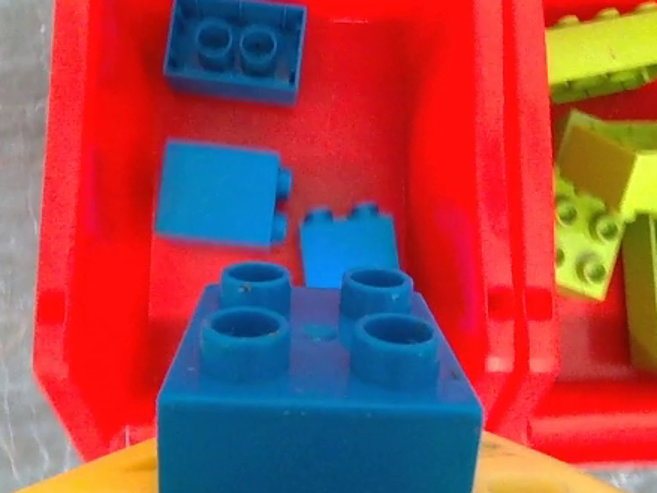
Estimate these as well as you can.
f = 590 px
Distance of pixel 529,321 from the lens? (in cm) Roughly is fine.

15 cm

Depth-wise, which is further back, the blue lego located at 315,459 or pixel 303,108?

Pixel 303,108

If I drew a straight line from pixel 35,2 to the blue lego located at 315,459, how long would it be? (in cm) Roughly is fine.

23 cm

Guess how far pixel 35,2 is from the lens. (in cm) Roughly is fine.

22 cm

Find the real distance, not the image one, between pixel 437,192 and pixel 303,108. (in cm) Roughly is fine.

7 cm

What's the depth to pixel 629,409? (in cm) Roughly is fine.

19 cm

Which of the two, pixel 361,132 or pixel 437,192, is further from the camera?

Pixel 361,132

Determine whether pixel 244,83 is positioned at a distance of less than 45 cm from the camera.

Yes

